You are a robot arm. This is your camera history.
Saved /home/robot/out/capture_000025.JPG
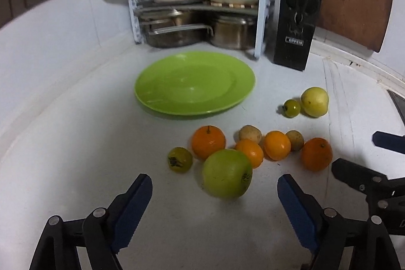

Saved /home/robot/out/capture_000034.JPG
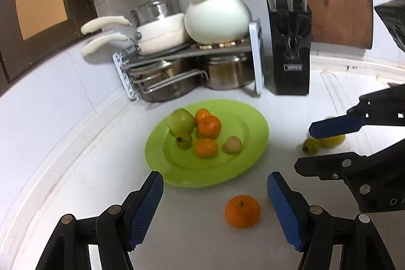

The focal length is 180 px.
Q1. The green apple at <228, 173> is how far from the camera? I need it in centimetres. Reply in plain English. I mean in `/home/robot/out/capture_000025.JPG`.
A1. Close to 16cm.

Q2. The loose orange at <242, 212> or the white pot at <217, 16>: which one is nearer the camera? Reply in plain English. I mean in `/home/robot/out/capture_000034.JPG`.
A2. The loose orange is closer.

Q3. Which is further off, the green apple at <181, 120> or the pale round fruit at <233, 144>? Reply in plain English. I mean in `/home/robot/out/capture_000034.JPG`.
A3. Farther: the green apple

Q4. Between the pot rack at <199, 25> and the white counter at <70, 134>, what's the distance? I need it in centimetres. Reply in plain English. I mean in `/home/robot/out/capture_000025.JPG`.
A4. Somewhere around 41cm.

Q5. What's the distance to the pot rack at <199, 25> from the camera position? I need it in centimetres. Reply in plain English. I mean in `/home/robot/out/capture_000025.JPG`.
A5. That's 43cm.

